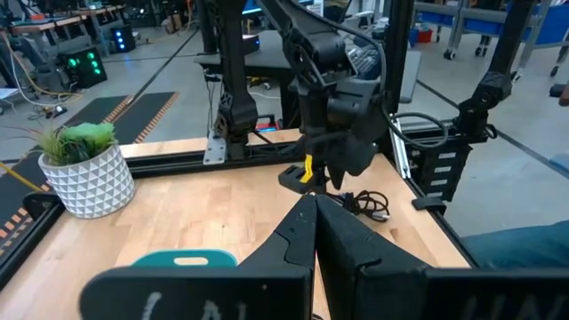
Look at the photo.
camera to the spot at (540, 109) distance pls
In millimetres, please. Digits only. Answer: 3059
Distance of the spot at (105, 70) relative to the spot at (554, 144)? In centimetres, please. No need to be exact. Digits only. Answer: 620
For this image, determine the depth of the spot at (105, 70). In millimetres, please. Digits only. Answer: 4979
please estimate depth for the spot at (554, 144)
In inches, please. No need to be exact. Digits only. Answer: 97
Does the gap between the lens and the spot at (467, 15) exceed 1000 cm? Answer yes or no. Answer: No
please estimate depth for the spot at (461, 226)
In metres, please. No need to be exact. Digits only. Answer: 1.73
